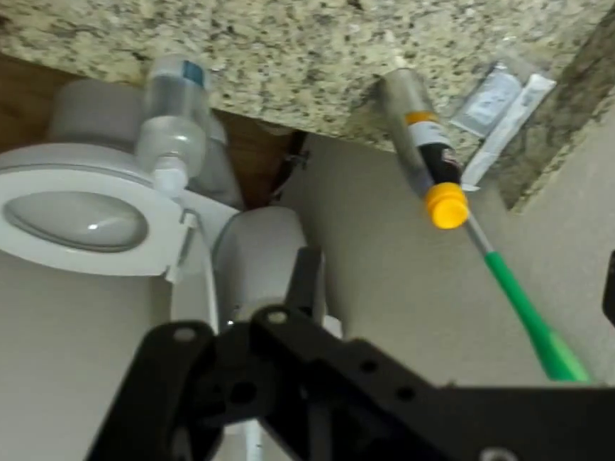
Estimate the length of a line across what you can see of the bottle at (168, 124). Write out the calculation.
Real span ≈ 4.8 cm
Endpoints: (145, 121), (206, 131)
Apparent span = √((206 − 145)² + (131 − 121)²) = 62 px
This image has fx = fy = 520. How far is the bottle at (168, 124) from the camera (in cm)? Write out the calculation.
Distance from the camera = focal length × real span / apparent span = 520 × 4.8 / 62 = 40.3 cm
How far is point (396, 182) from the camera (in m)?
0.969
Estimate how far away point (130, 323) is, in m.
1.497
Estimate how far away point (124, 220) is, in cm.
129.7
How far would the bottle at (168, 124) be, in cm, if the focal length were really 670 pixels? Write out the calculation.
Distance from the camera = focal length × real span / apparent span = 670 × 4.8 / 62 = 51.9 cm
